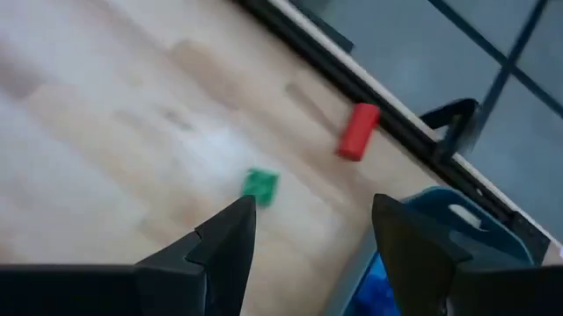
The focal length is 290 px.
> If a robot asked for the item further right, in the camera's view, chose wrongly, which did it take, the red block at column 358, row 132 or the lone green block at column 261, row 185?
1: the lone green block
2: the red block
1
> If a person described the red block at column 358, row 132 as being to the left of the lone green block at column 261, row 185 here, did they make an error?
1: yes
2: no
1
